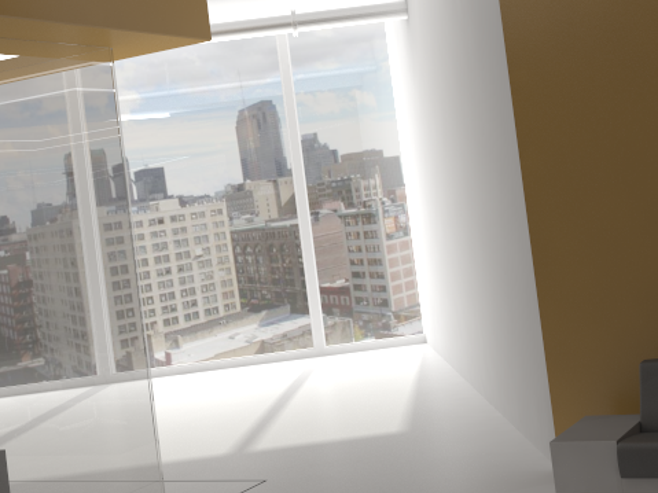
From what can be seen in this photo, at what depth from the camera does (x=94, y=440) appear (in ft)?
26.9

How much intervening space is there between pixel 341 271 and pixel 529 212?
8.18 metres

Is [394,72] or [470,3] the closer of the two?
[470,3]

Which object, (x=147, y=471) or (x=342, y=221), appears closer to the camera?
(x=147, y=471)

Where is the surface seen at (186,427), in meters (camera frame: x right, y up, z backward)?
(-1.38, -1.75, -11.92)

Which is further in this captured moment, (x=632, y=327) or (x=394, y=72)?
(x=394, y=72)

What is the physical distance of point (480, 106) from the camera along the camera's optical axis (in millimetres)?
9551

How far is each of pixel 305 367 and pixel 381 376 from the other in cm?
188

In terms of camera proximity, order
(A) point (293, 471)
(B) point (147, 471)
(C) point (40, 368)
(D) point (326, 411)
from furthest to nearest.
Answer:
(D) point (326, 411), (A) point (293, 471), (B) point (147, 471), (C) point (40, 368)

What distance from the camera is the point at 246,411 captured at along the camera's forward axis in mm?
12464

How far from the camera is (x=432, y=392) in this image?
12225 millimetres

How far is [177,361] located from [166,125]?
3.14 metres

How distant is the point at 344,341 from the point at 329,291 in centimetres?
69

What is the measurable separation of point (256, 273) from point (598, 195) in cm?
874

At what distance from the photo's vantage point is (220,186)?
53.2 ft

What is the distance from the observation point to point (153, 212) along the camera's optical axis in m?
16.2

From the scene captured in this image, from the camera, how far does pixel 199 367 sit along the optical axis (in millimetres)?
16239

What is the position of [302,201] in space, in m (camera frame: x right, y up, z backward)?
(-0.35, 0.61, -16.22)

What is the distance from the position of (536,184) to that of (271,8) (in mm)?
7627

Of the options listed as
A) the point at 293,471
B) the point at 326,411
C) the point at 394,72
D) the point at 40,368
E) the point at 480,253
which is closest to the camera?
the point at 40,368

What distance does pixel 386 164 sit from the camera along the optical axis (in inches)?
641

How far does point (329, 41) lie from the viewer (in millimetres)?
16222

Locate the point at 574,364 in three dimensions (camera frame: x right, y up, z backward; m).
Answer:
(1.64, -0.78, -8.18)
